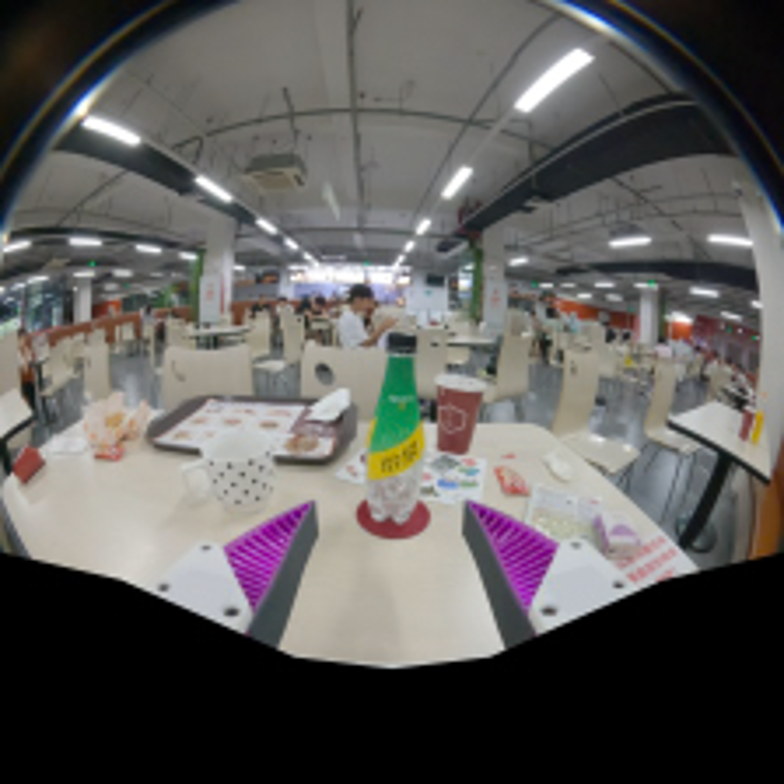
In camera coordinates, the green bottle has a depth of 28.8 centimeters.
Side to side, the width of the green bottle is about 5.1 centimeters.
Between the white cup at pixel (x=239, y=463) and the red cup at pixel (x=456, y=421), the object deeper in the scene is the red cup.
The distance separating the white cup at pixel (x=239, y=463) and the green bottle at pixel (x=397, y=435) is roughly 17.4 centimeters.
